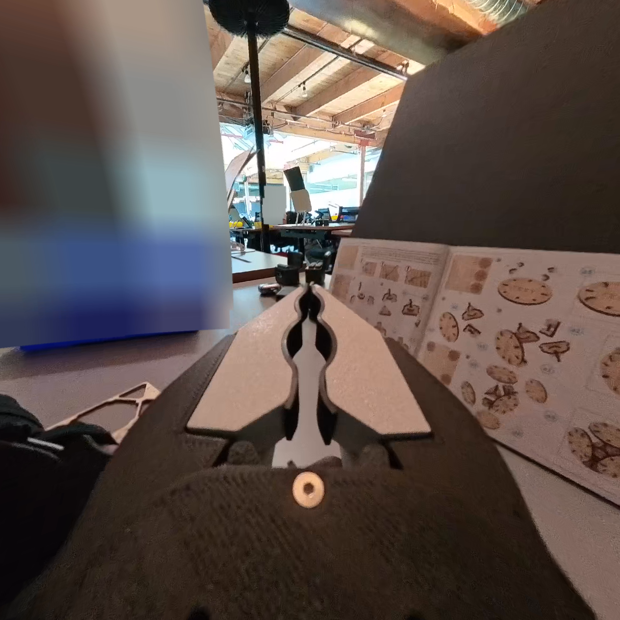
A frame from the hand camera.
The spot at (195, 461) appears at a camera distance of 2.3 inches.
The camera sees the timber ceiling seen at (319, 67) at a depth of 169.6 inches.
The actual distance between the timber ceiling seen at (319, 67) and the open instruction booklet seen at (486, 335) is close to 225.8 inches.
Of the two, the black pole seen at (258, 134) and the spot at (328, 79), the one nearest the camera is the black pole seen at (258, 134).
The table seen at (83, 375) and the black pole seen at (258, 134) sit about 64.5 inches from each other.
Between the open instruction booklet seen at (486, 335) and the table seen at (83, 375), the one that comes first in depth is the open instruction booklet.
